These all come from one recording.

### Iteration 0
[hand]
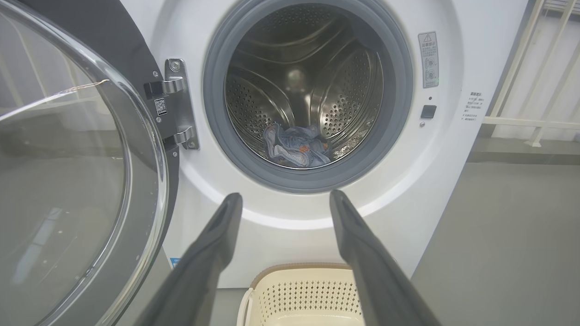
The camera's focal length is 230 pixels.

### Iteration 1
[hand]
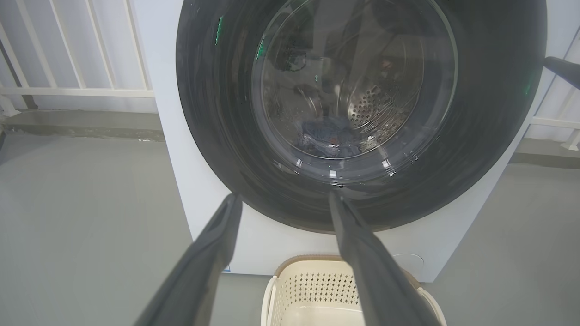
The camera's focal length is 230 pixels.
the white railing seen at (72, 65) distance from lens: 91.3 cm
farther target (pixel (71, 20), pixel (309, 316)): pixel (71, 20)
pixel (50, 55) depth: 89.7 cm
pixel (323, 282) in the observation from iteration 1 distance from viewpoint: 51.8 cm
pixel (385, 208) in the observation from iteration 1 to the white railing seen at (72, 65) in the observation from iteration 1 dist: 129.8 cm
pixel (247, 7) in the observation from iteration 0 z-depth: 33.1 cm
